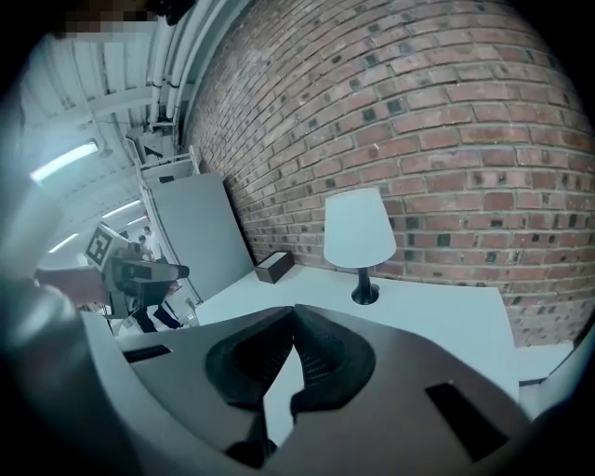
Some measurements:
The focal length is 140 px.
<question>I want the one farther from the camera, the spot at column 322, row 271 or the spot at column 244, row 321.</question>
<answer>The spot at column 322, row 271.</answer>
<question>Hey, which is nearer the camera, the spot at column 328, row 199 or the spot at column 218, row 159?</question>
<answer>The spot at column 328, row 199.</answer>
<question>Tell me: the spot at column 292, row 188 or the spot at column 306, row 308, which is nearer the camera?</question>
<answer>The spot at column 306, row 308.</answer>
